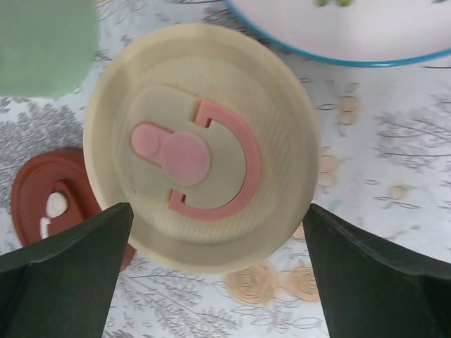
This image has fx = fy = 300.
how much do we shift the wrist sideways to center the fingers on the red lid @ (51, 174)
Use centimetres. Just the number. Positive means right.
Answer: -12.9
What depth would a depth sensor at the camera report for the red lid @ (51, 174) in centimetres? Just the number.
Answer: 23.2
What's the horizontal offset of the cream-lidded bowl @ (202, 137) from the tool tip in this view in centimetres? Just the number. Positive means right.
Answer: -0.6
Along the tool's pointing axis, how far past the tip is the cream-lidded bowl @ (202, 137) in centimetres? Just the number.
Answer: 1.5
